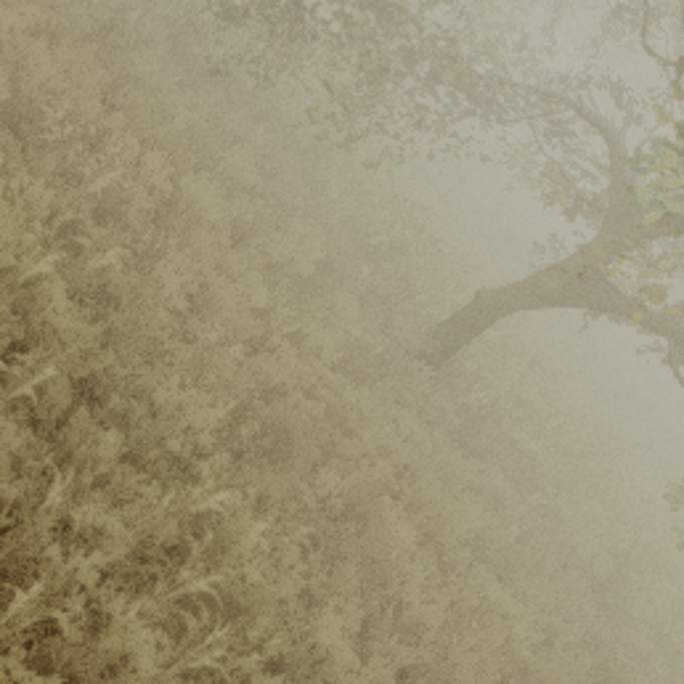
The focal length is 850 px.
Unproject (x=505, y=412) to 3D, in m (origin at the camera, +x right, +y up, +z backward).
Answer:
(2.13, -0.85, -13.31)

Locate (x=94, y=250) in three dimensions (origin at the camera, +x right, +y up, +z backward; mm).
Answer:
(-1952, 720, -6420)

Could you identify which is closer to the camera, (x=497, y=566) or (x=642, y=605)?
(x=497, y=566)

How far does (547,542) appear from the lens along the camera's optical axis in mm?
11136

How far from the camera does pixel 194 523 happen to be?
6.13 meters

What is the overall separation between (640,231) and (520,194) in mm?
21320

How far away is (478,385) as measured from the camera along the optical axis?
12.2 meters

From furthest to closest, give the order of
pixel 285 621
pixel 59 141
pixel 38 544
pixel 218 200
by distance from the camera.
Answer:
pixel 218 200 → pixel 59 141 → pixel 285 621 → pixel 38 544

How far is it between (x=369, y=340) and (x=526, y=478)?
3.08 meters

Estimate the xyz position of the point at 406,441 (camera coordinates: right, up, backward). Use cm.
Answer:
(61, -103, -1040)

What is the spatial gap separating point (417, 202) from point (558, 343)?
4757mm

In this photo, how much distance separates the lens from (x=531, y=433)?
12422 millimetres

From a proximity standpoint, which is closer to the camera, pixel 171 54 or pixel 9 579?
pixel 9 579

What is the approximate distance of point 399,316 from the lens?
38.6 ft

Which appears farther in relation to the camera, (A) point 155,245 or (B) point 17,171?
(A) point 155,245

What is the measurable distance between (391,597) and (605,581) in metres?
5.24

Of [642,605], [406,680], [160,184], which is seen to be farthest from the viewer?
[642,605]

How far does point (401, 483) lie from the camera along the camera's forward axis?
944 cm

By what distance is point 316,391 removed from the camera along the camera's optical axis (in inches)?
361

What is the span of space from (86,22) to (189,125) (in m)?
1.95

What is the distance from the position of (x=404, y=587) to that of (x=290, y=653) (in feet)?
5.49

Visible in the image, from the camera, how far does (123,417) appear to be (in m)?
6.33

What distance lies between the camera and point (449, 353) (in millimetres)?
11778
